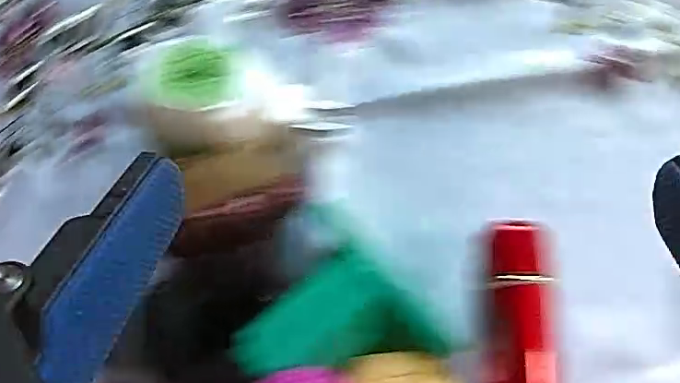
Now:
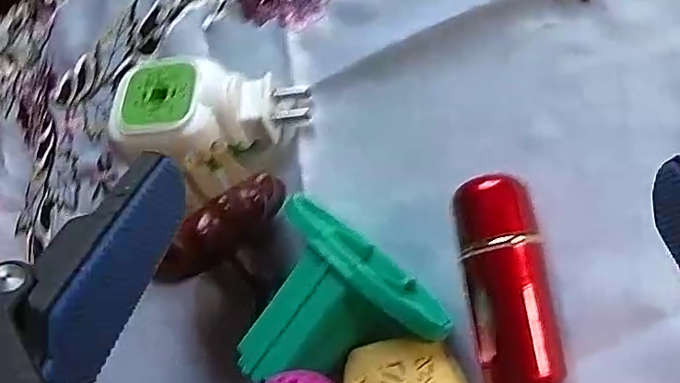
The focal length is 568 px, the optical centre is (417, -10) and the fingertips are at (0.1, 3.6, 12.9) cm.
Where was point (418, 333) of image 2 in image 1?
[429, 349]
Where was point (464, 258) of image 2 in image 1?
[488, 287]
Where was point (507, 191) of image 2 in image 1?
[534, 236]
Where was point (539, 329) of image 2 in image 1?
[548, 359]
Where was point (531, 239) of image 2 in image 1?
[550, 280]
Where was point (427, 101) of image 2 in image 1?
[460, 146]
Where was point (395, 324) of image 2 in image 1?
[408, 338]
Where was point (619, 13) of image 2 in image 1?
[636, 110]
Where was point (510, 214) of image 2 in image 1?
[536, 256]
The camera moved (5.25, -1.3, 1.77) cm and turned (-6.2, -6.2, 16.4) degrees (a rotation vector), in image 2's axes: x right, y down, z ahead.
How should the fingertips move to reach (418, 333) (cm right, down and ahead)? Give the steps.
Same point in image 1: (429, 349)
Lens distortion: too large to triangulate
Estimated depth ≈ 14.6 cm
Right of the camera ≈ 0.0 cm
Down from the camera ≈ 10.1 cm
From the fingertips = (right, down, depth) - fingertips = (0.0, 10.1, 14.6) - (0.1, 3.6, 12.9) = (-0.1, 6.5, 1.7) cm
Would the fingertips close on that exact spot? no
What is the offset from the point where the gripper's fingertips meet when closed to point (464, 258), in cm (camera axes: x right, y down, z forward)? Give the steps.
Same point in image 1: (488, 287)
Lens distortion: too large to triangulate
Estimated depth ≈ 15.8 cm
Right of the camera ≈ 1.4 cm
Down from the camera ≈ 8.1 cm
From the fingertips = (right, down, depth) - fingertips = (1.4, 8.1, 15.8) - (0.1, 3.6, 12.9) = (1.3, 4.5, 2.9) cm
Would the fingertips close on that exact spot? no
